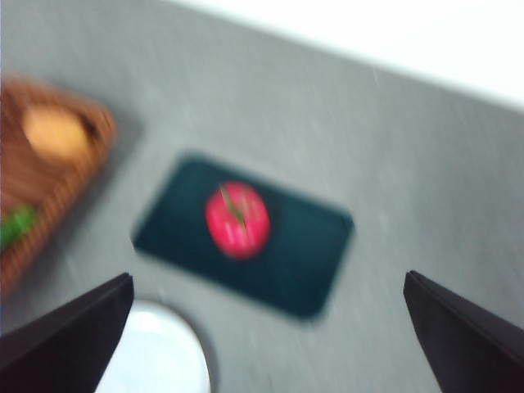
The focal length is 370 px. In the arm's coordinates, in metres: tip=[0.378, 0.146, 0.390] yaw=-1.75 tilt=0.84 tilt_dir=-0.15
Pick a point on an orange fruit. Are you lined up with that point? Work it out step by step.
Orange fruit: pixel (56, 133)
Going straight down, the gripper lands at: (275, 355)
Error right in the picture ≈ -0.272 m
Error up in the picture ≈ 0.244 m
Picture right, in the arm's axes = (cos(yaw), sin(yaw)) = (cos(-1.75), sin(-1.75)) = (-0.178, -0.984)
Picture up, in the arm's axes = (-sin(yaw), cos(yaw)) = (0.984, -0.178)
Move = error right * picture right + error up * picture up = -0.272 * (-0.178, -0.984) + 0.244 * (0.984, -0.178) = (0.289, 0.224) m
New position = tip + move = (0.378, 0.146) + (0.289, 0.224) = (0.667, 0.370) m
Length of the move = sqrt(0.289^2 + 0.224^2) = 0.366 m
Lined up (within 0.02 m)? 0.366 >= 0.02, so no
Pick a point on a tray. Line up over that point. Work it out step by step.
Tray: pixel (303, 266)
Going straight down, the gripper lands at: (275, 355)
Error right in the picture ≈ 0.037 m
Error up in the picture ≈ 0.105 m
Picture right, in the arm's axes = (cos(yaw), sin(yaw)) = (cos(-1.75), sin(-1.75)) = (-0.178, -0.984)
Picture up, in the arm's axes = (-sin(yaw), cos(yaw)) = (0.984, -0.178)
Move = error right * picture right + error up * picture up = 0.037 * (-0.178, -0.984) + 0.105 * (0.984, -0.178) = (0.097, -0.055) m
New position = tip + move = (0.378, 0.146) + (0.097, -0.055) = (0.475, 0.091) m
Length of the move = sqrt(0.097^2 + (-0.055)^2) = 0.112 m
Lined up before moving (within 0.02 m)? 0.112 >= 0.02, so no
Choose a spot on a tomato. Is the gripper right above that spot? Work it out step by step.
Tomato: pixel (237, 219)
Going straight down, the gripper lands at: (275, 355)
Error right in the picture ≈ -0.044 m
Error up in the picture ≈ 0.139 m
Picture right, in the arm's axes = (cos(yaw), sin(yaw)) = (cos(-1.75), sin(-1.75)) = (-0.178, -0.984)
Picture up, in the arm's axes = (-sin(yaw), cos(yaw)) = (0.984, -0.178)
Move = error right * picture right + error up * picture up = -0.044 * (-0.178, -0.984) + 0.139 * (0.984, -0.178) = (0.145, 0.019) m
New position = tip + move = (0.378, 0.146) + (0.145, 0.019) = (0.523, 0.165) m
Length of the move = sqrt(0.145^2 + 0.019^2) = 0.146 m
Lined up (within 0.02 m)? 0.146 >= 0.02, so no
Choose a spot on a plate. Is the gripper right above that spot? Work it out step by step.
Plate: pixel (160, 360)
Going straight down, the gripper lands at: (275, 355)
Error right in the picture ≈ -0.133 m
Error up in the picture ≈ -0.008 m
Picture right, in the arm's axes = (cos(yaw), sin(yaw)) = (cos(-1.75), sin(-1.75)) = (-0.178, -0.984)
Picture up, in the arm's axes = (-sin(yaw), cos(yaw)) = (0.984, -0.178)
Move = error right * picture right + error up * picture up = -0.133 * (-0.178, -0.984) + (-0.008) * (0.984, -0.178) = (0.016, 0.132) m
New position = tip + move = (0.378, 0.146) + (0.016, 0.132) = (0.394, 0.278) m
Length of the move = sqrt(0.016^2 + 0.132^2) = 0.133 m
Lined up (within 0.02 m)? 0.133 >= 0.02, so no
